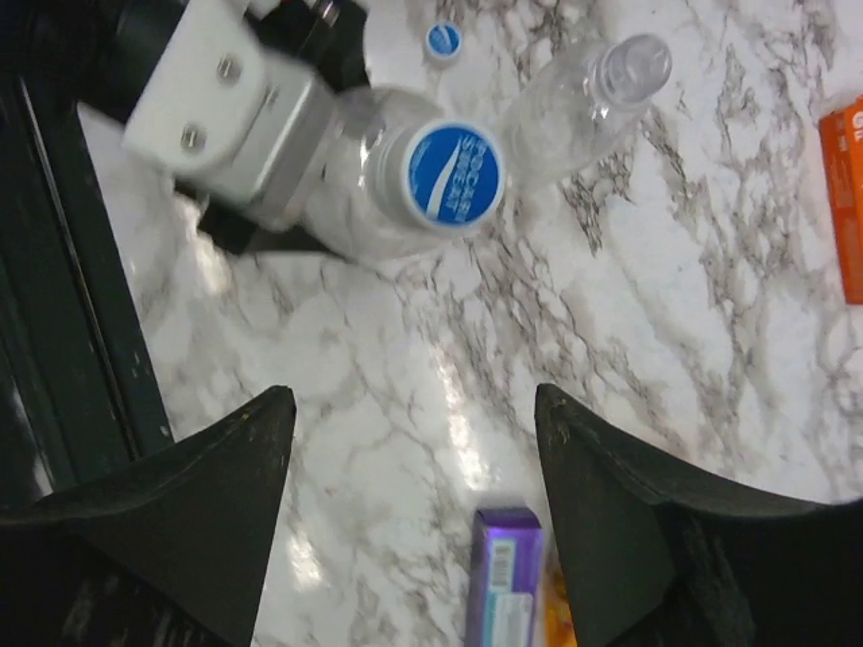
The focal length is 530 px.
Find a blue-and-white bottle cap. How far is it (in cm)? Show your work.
Pixel: (441, 43)
Opposite edges: (424, 43), (461, 43)
Span in the image = 461 − 424 = 37 px
True span ≈ 3.0 cm
Distance from the camera = focal length × true span / span in the image = 530 × 3.0 / 37 = 43.0 cm
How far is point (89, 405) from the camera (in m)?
0.413
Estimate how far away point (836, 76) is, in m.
0.474
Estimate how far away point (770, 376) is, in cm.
48.8
